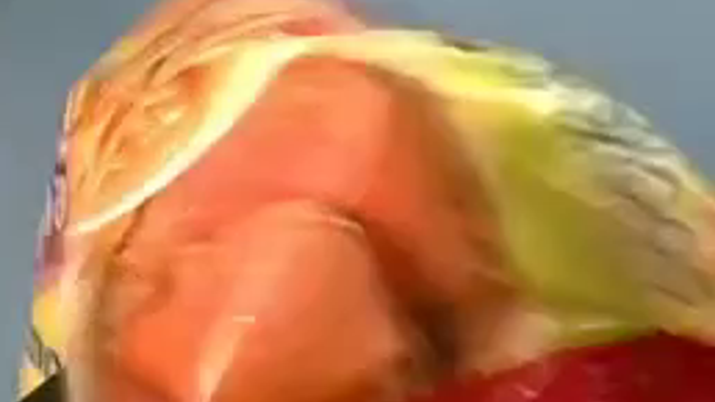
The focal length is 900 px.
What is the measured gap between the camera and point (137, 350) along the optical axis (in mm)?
64

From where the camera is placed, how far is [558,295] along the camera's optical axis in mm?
65

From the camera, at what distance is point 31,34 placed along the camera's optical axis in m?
0.246

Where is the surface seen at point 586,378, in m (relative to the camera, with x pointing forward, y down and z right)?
(0.064, 0.012, 0.015)

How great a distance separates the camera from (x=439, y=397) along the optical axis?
6.1cm

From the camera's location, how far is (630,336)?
0.066 meters

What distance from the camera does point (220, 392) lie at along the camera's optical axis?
6.0 centimetres

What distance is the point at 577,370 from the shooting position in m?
0.064

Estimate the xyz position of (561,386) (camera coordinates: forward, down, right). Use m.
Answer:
(0.064, 0.013, 0.013)

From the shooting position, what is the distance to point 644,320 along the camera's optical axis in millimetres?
66

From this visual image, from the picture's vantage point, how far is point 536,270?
0.213ft
